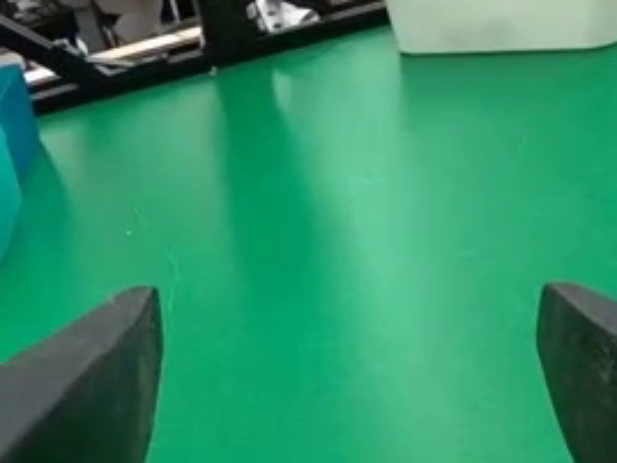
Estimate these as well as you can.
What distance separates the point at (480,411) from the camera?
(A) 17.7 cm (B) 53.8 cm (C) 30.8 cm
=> (C)
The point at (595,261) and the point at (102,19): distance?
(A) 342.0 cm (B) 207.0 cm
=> (B)
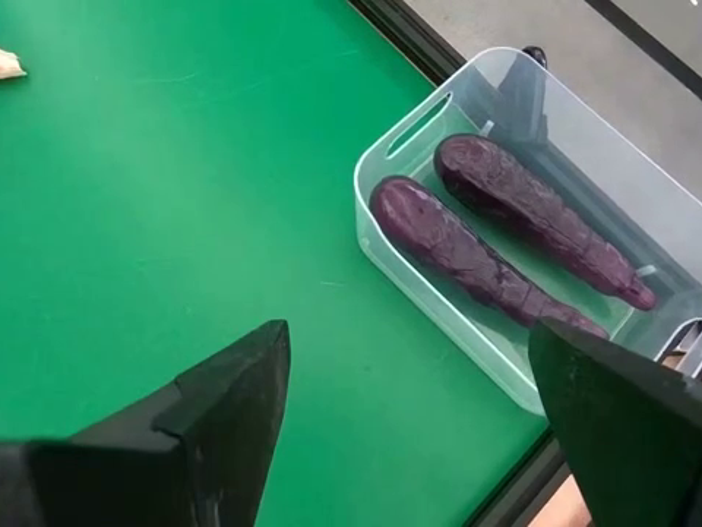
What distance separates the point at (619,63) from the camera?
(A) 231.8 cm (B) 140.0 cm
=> (B)
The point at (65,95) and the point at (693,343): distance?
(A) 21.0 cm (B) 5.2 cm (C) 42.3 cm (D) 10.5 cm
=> (C)
